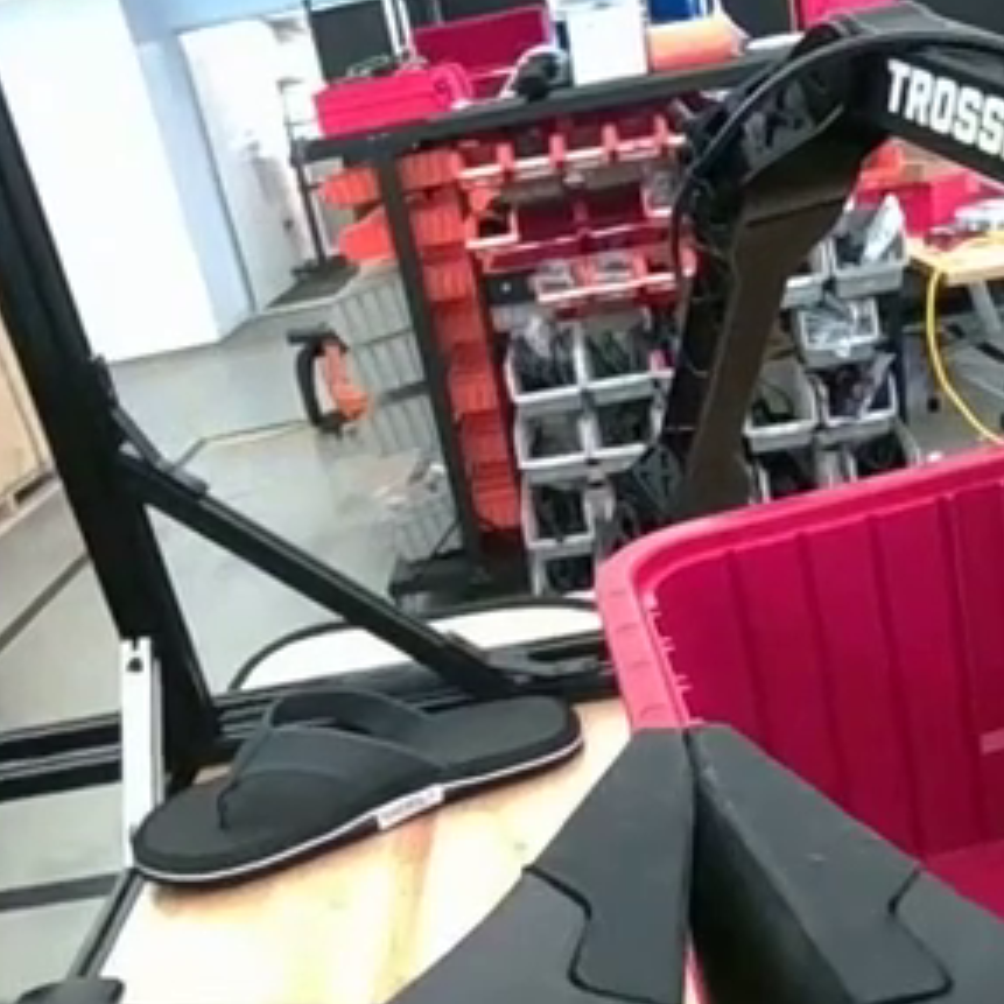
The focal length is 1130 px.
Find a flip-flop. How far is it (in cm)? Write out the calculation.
Position in the image: (358, 760)
Endpoints: (133, 835), (508, 700)
Span in the image = sqrt((508 - 133)^2 + (835 - 700)^2) = 399 px
Actual span: about 25.0 cm
Distance from the camera = focal length * actual span / span in the image = 1130 * 25.0 / 399 = 70.8 cm
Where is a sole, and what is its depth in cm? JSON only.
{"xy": [435, 795], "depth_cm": 69.0}
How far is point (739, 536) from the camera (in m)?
0.494
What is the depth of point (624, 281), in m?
2.243
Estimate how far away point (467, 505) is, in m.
2.780
